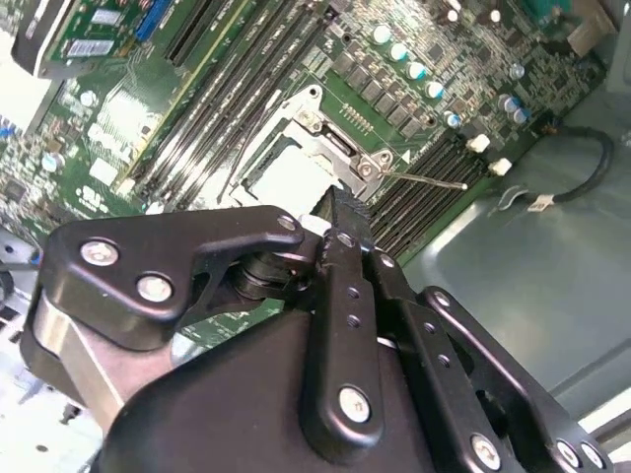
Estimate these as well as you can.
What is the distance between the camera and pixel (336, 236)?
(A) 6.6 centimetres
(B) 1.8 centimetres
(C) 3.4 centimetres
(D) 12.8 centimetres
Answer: (D) 12.8 centimetres
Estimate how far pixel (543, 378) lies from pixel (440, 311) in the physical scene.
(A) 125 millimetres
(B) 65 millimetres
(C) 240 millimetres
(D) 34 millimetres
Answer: (B) 65 millimetres
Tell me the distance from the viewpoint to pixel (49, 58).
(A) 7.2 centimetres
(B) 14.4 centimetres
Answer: (B) 14.4 centimetres
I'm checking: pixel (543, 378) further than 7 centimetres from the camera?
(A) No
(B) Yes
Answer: (B) Yes
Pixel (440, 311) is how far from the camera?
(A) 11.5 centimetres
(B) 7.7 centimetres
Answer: (A) 11.5 centimetres
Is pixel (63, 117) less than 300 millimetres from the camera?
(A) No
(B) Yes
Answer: (B) Yes
